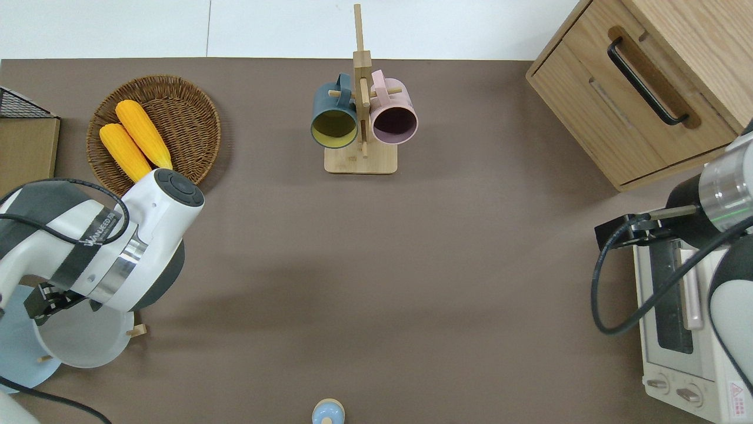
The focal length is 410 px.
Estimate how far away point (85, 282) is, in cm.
43.5
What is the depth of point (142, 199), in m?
0.50
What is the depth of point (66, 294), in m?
0.59
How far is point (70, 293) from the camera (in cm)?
58.9
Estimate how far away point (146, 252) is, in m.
0.46
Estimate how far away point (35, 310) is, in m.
0.57
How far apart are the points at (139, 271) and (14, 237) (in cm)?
11.2
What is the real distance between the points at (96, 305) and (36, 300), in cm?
12.6
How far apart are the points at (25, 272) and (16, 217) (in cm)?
5.9
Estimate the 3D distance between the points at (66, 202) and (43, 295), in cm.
23.1
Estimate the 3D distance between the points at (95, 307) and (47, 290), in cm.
13.7
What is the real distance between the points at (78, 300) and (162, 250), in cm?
24.9
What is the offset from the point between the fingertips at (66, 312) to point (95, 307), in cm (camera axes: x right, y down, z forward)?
2.7, -0.2, 2.9
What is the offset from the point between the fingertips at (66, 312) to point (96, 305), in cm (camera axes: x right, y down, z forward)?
2.8, -0.4, 2.9
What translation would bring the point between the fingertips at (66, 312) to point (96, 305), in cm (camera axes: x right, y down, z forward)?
2.8, -0.5, 2.8
